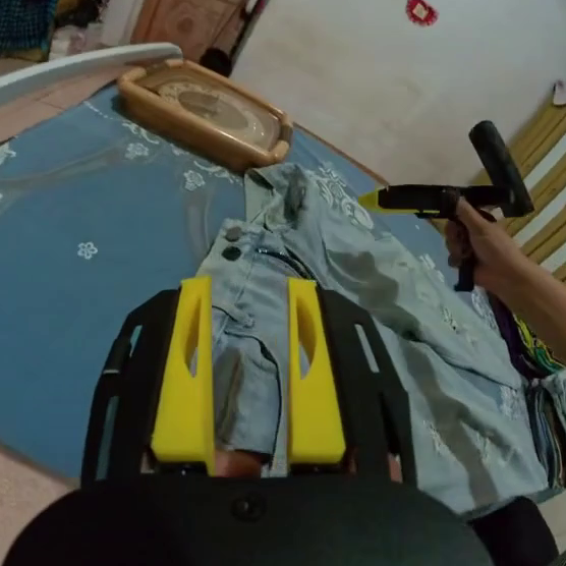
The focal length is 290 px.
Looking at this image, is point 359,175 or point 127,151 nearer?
point 127,151

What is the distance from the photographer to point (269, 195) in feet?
1.894

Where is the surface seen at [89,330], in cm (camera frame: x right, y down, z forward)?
(-21.3, 5.2, 26.8)

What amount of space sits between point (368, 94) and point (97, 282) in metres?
3.014

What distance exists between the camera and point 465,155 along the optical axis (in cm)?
272.2

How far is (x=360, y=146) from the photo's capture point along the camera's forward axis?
2.843 m

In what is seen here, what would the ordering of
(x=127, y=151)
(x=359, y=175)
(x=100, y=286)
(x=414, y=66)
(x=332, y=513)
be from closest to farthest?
(x=332, y=513), (x=100, y=286), (x=127, y=151), (x=359, y=175), (x=414, y=66)

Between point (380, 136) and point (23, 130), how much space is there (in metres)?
3.088

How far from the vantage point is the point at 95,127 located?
1.473ft

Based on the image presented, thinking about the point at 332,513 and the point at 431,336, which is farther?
the point at 431,336

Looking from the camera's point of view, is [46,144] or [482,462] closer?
[46,144]

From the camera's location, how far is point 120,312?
0.992ft

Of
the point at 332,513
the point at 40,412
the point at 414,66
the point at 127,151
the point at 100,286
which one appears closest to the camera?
the point at 332,513

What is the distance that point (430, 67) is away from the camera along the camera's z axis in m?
2.126

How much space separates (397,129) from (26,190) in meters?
3.189

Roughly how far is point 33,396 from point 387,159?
133.46 inches

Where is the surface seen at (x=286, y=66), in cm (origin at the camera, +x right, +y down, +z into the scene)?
(9.1, -205.8, 230.3)

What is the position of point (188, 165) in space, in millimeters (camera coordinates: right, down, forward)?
(-187, -243, 538)

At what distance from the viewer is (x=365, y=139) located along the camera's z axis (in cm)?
278.1

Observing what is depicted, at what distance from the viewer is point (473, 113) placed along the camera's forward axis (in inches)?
93.01

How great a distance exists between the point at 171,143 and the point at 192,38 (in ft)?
8.722

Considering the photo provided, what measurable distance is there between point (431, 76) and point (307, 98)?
4.138 ft

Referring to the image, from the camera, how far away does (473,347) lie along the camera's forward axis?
2.671 feet
